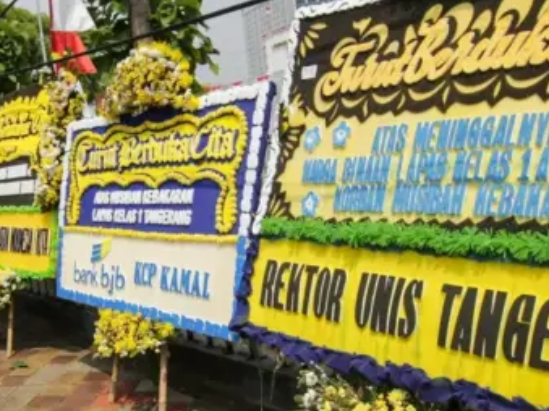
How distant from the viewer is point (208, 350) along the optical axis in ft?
17.0

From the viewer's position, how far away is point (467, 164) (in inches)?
118

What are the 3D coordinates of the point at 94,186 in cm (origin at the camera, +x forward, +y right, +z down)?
(543, -153, -16)

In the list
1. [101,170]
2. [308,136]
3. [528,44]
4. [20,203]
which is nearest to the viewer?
[528,44]

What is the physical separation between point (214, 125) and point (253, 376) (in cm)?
192

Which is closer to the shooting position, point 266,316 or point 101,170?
point 266,316

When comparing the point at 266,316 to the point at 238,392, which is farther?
the point at 238,392

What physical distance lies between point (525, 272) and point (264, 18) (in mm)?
5331

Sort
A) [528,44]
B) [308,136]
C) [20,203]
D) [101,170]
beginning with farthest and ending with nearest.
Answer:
[20,203]
[101,170]
[308,136]
[528,44]

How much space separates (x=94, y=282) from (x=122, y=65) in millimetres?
1757

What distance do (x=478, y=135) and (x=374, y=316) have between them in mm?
906

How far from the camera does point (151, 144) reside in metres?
4.86

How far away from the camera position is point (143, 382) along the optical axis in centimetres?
538

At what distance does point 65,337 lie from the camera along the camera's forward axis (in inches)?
278

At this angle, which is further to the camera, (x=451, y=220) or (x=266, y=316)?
(x=266, y=316)

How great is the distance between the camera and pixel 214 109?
14.4 feet

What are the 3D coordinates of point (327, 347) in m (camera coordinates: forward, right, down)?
(3.34, 0.26, 0.72)

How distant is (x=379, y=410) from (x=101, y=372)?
11.7ft

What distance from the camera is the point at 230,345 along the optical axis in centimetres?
498

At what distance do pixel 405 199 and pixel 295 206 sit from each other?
75cm

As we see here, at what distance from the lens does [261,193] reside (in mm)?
4020

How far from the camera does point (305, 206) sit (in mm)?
3706

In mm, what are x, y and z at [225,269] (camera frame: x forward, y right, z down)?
(4105, -312, 405)
